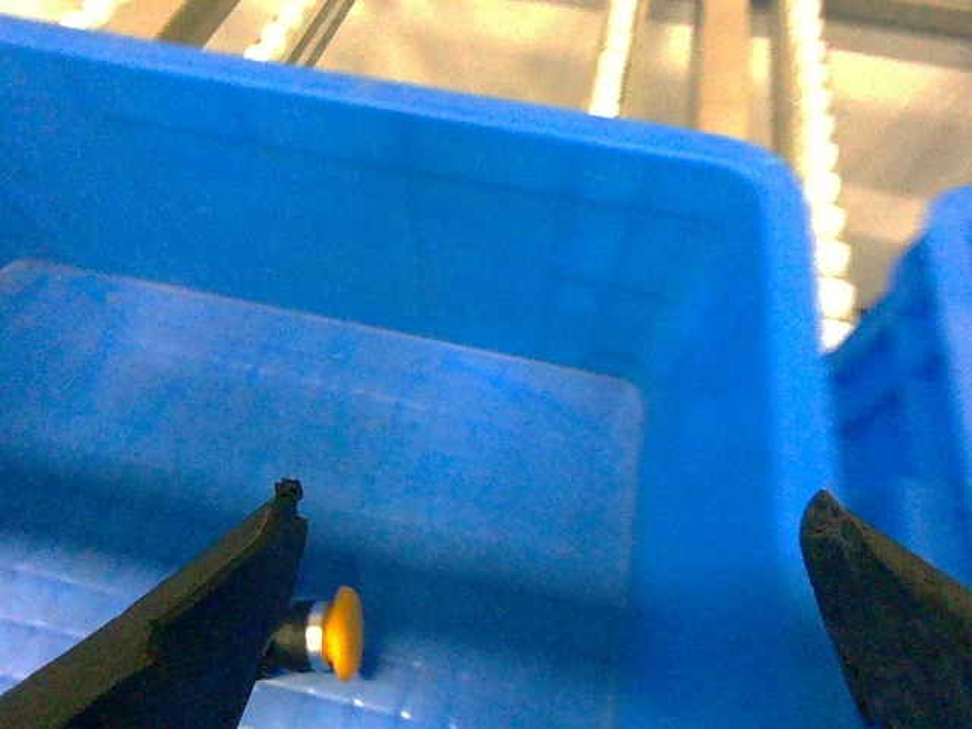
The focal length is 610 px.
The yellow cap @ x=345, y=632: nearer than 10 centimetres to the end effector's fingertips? no
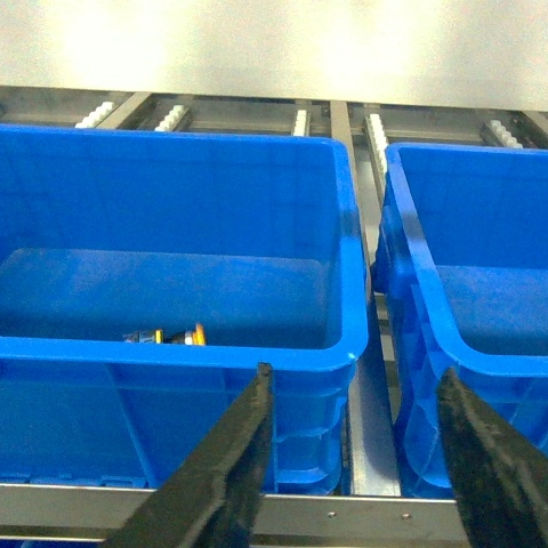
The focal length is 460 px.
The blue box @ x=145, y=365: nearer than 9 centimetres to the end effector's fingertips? no
